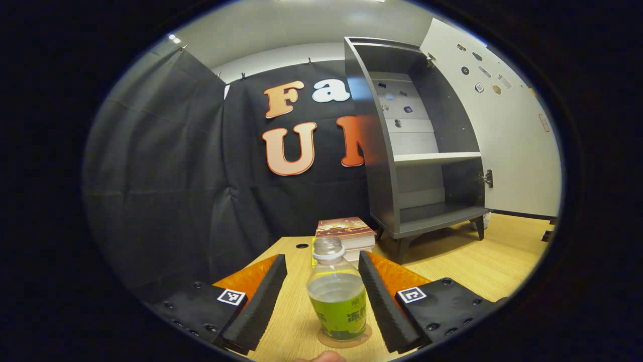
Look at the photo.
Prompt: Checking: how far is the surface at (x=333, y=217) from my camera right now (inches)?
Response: About 32 in from the camera.

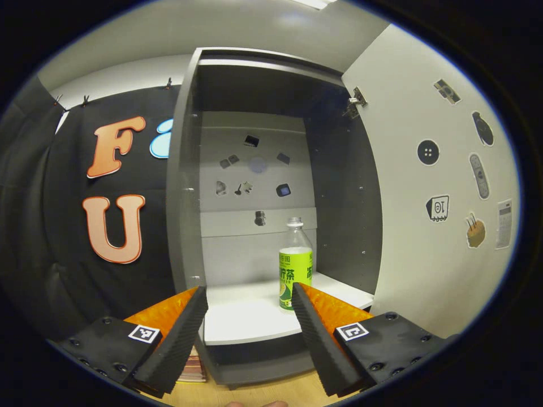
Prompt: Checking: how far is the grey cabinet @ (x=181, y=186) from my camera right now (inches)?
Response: About 8 in from the camera.

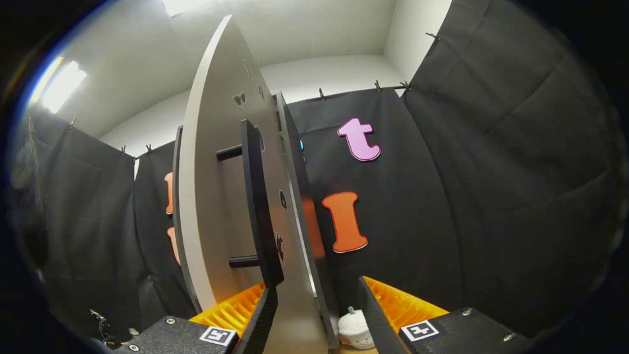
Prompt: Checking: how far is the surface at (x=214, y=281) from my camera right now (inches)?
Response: About 4 in from the camera.

